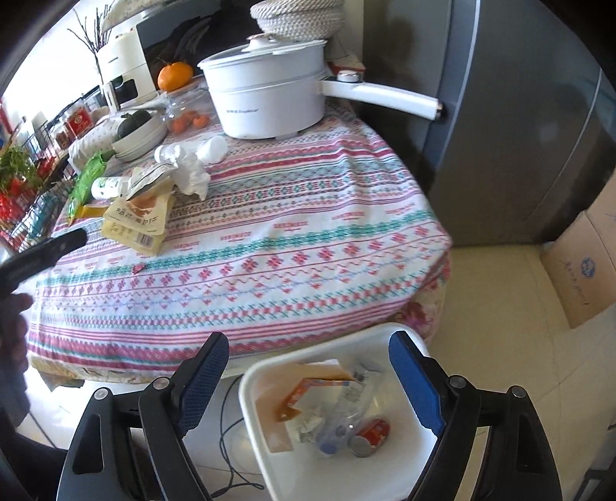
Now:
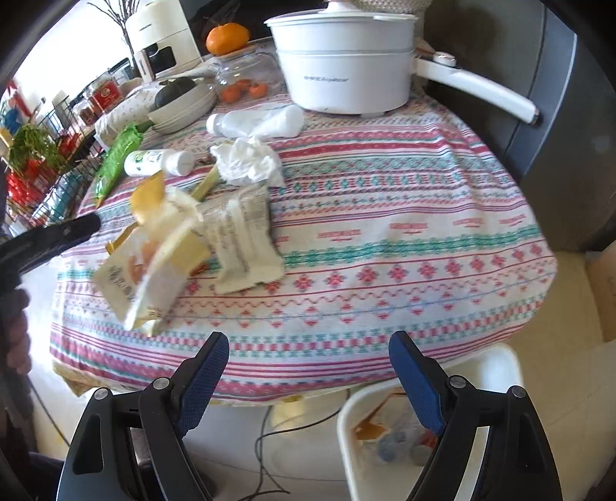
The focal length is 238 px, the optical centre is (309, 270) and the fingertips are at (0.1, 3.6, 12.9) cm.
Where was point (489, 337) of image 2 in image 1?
[363, 312]
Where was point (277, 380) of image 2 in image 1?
[182, 346]
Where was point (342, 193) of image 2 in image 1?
[243, 205]
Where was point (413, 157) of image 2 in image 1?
[311, 168]
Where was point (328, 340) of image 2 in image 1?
[217, 313]
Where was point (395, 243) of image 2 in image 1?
[276, 239]
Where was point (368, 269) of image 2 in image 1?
[250, 260]
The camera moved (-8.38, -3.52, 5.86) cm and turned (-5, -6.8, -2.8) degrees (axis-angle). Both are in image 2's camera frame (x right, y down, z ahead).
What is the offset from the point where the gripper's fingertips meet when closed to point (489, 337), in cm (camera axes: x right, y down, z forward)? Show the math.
Match in image 1: (363, 312)
Lens distortion: too large to triangulate
Depth by eye ≈ 16.0 cm
Right of the camera ≈ 15.9 cm
Down from the camera ≈ 5.9 cm
Offset = (right, down, depth) − fingertips = (15.9, 5.9, 16.0) − (0.1, 3.6, 12.9) = (15.8, 2.3, 3.1) cm
Would closing now pinch that exact spot? no
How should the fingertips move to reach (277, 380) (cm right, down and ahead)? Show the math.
Match in image 1: (182, 346)
Lens distortion: significant, but it mostly cancels in the depth
Without the rotation = (182, 346) rotated by (5, 6.8, 2.8) degrees = (216, 315)
Parallax in y = 315 − 380 = -65 px
Pixels from centre = 315 − 270 = 45 px
Depth = (focal length × move down − pixels from centre × move ahead) ÷ parallax = (238 × (-3.52) − 45 × 5.86) ÷ (-65) = (-837.76 − 263.7) ÷ (-65) = -1101.46 ÷ (-65) = 16.9 cm
Right of the camera ≈ -2.5 cm
Down from the camera ≈ 8.5 cm
Offset = (right, down, depth) − fingertips = (-2.5, 8.5, 16.9) − (0.1, 3.6, 12.9) = (-2.6, 4.9, 4.0) cm
Would closing now pinch that exact spot? no
